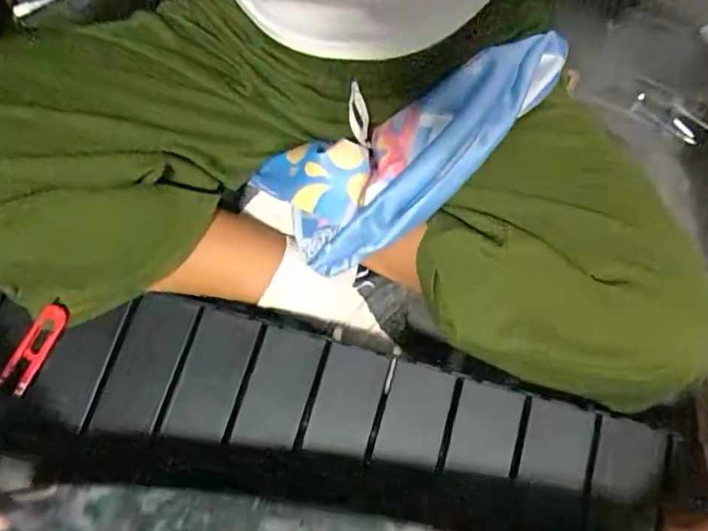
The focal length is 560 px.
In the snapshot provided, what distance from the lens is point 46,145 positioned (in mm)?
437

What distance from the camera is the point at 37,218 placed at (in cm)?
44.2

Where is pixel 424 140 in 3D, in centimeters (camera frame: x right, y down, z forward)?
(6.0, -10.6, 46.9)

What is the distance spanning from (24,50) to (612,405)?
533 millimetres

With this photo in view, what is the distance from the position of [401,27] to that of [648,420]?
37.4 cm

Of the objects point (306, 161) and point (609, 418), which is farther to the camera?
point (306, 161)

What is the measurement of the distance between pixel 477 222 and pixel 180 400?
0.955 ft

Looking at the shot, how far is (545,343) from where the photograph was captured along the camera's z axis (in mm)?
424

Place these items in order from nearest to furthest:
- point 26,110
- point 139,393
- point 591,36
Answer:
point 26,110
point 139,393
point 591,36

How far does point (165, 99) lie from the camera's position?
494 mm

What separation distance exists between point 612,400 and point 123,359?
41.1 centimetres

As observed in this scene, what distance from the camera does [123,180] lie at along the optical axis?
47.4cm

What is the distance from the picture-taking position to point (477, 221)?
453 mm

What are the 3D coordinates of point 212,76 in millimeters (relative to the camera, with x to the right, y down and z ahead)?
(-126, -169, 504)

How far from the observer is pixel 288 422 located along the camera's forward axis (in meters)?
0.47

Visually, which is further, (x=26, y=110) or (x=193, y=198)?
(x=193, y=198)

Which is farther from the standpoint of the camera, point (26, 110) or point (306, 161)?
point (306, 161)

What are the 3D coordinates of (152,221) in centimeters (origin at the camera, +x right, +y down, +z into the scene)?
(-16.9, -3.8, 48.1)

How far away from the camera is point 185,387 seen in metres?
0.48

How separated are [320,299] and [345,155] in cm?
14.0

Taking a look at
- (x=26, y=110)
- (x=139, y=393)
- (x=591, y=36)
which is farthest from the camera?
(x=591, y=36)

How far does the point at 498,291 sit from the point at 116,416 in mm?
332

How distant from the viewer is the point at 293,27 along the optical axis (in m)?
0.43
